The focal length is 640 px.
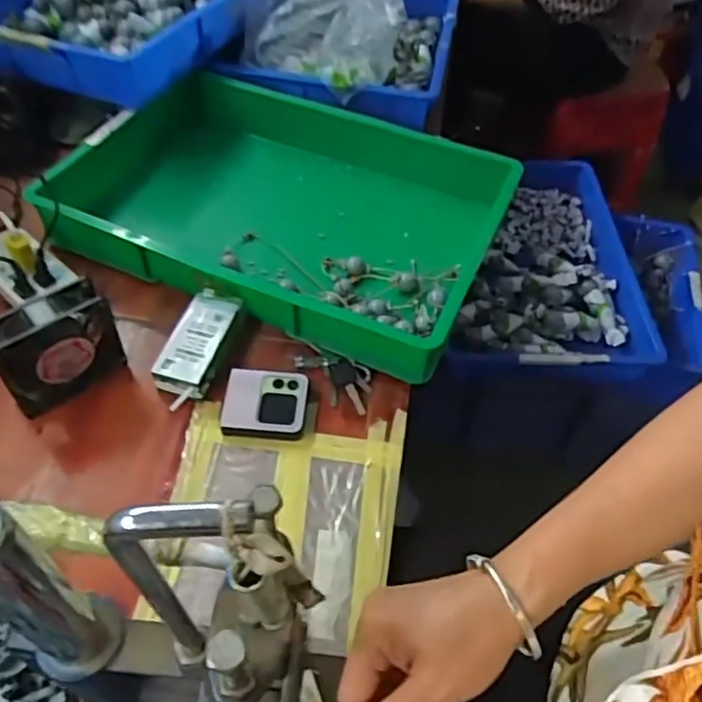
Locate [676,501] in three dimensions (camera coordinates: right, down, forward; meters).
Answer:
(0.179, 0.083, 0.352)

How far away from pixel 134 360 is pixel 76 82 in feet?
1.747

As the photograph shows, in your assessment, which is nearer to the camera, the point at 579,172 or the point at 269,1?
the point at 269,1

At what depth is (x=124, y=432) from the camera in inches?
28.19

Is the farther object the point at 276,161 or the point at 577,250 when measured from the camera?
the point at 577,250

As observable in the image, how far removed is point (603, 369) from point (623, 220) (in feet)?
1.809

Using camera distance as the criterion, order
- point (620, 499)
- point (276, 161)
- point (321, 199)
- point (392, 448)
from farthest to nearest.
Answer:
point (276, 161) → point (321, 199) → point (392, 448) → point (620, 499)

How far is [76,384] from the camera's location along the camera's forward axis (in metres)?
0.731

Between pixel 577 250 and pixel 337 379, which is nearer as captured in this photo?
pixel 337 379

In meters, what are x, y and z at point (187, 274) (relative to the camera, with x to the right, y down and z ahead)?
(-0.203, -0.095, 0.794)

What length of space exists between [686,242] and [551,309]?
51.8cm

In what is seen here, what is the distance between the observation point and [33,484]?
2.207 ft

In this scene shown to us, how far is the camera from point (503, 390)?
4.316 feet

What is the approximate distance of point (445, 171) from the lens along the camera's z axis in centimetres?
94.8

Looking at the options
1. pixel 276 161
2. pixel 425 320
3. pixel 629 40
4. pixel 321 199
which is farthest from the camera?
pixel 629 40

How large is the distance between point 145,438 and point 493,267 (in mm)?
805

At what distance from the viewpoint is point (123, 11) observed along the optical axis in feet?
3.712

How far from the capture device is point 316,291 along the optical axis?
81.2 centimetres

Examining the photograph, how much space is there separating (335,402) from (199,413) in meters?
0.152

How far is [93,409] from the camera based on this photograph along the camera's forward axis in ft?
2.407

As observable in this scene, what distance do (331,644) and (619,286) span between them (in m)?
0.981

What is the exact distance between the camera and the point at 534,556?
0.349m

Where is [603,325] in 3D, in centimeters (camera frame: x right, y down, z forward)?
(46.1, -4.6, 116.7)
